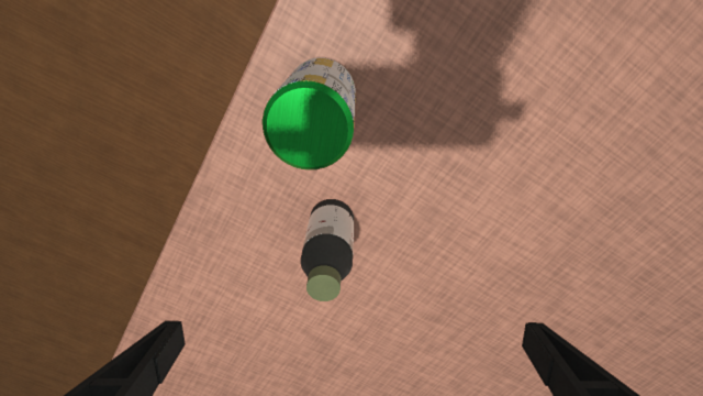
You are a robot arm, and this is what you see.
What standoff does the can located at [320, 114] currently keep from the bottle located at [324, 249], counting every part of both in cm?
8.6 cm
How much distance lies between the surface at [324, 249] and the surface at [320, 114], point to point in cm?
13.6 cm
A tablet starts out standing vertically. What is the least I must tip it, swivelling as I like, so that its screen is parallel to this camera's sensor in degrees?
63°
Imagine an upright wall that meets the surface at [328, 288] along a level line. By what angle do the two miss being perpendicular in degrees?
0°
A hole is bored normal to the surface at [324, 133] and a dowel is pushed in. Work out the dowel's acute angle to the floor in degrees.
90°
